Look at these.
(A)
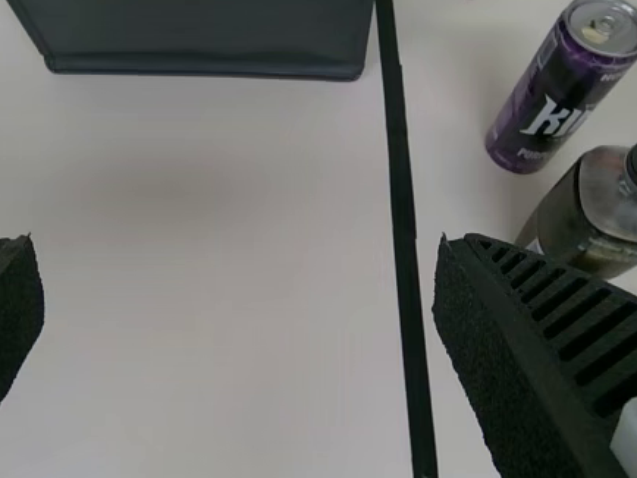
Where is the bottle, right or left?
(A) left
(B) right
B
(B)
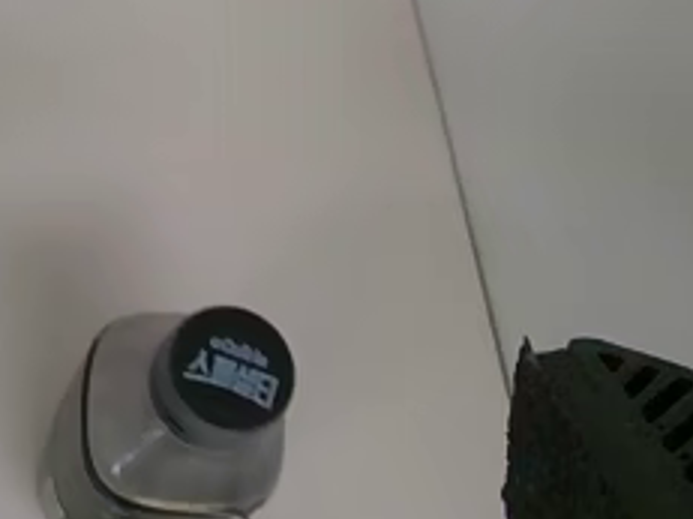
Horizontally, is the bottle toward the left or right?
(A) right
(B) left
B
